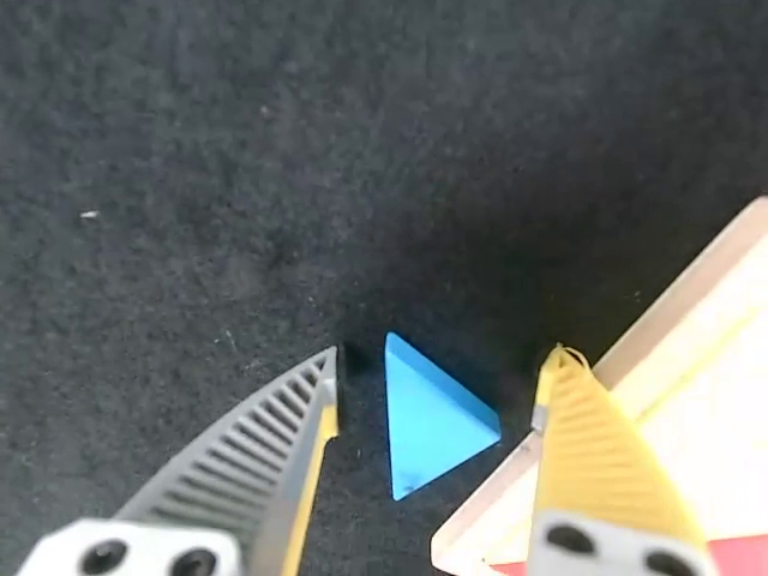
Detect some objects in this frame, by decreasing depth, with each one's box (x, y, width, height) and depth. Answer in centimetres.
blue triangular block: [385, 332, 115, 168], 11.3 cm
wooden tray: [432, 197, 336, 379], 10.1 cm

